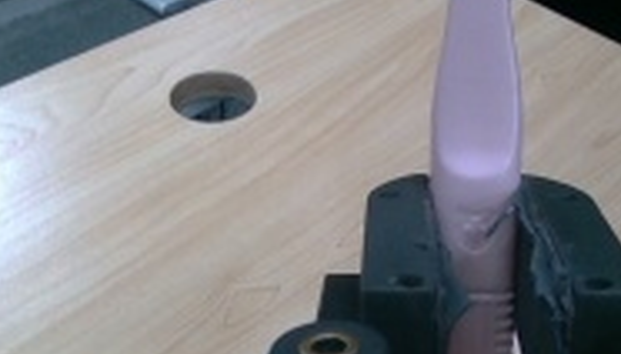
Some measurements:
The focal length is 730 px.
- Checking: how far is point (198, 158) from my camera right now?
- The depth is 403mm.
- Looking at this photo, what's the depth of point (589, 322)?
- Close to 74mm.
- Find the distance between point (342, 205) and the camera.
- Roughly 378mm.
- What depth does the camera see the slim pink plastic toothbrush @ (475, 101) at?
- Its depth is about 90mm.
